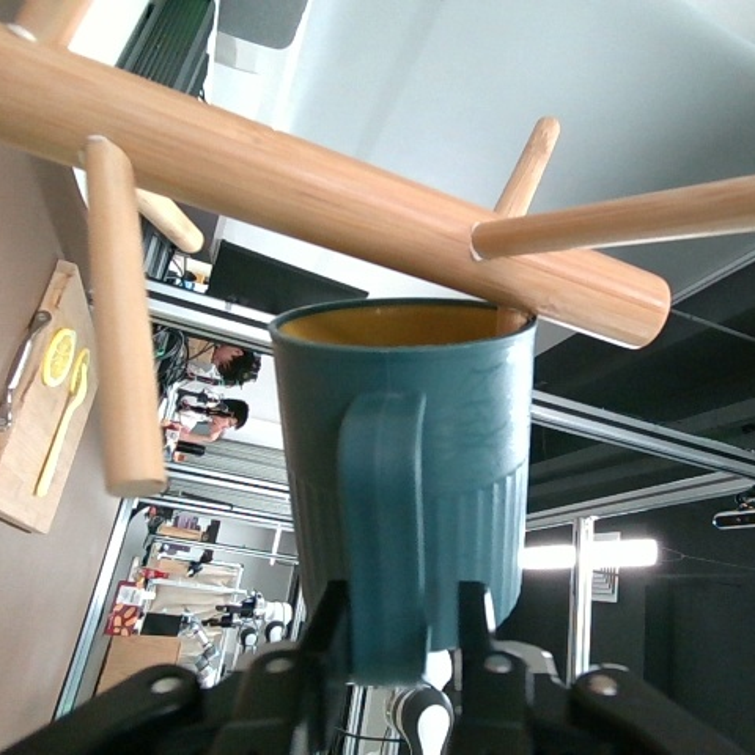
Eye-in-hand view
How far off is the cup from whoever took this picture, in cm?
About 12.5 cm

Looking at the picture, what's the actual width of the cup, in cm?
About 6.0 cm

